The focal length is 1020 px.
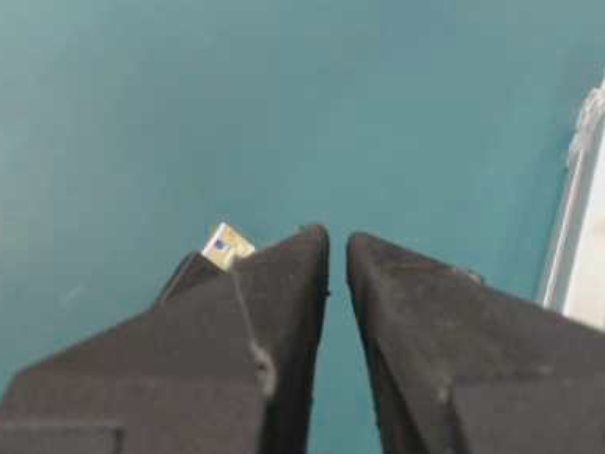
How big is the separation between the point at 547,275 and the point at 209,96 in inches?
4.26

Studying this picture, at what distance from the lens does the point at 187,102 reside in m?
0.293

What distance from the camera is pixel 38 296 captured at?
0.260 meters

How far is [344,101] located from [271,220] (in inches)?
1.91

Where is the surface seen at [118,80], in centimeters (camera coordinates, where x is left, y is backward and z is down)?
(5.3, -29.6, -4.2)

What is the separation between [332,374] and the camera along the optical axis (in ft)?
0.861

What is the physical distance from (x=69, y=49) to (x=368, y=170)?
0.312 ft

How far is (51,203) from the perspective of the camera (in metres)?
0.275

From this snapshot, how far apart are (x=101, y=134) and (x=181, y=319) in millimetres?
198

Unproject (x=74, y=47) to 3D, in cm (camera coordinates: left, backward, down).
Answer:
(6.7, -30.1, -5.3)

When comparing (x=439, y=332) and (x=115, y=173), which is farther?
(x=115, y=173)

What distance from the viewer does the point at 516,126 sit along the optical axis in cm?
30.3

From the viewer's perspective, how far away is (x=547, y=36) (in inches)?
12.82

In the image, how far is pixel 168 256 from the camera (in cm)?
27.0

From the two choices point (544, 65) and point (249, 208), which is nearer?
point (249, 208)

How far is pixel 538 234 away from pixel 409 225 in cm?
3.7

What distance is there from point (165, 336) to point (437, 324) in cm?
2.5

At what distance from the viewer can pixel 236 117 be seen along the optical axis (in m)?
0.292

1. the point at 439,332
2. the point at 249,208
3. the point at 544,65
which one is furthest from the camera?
the point at 544,65

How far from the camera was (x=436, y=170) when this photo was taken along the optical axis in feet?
0.948

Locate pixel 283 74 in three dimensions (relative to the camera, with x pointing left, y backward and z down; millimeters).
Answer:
(6, -302, -45)

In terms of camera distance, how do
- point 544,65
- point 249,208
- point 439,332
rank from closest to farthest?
1. point 439,332
2. point 249,208
3. point 544,65
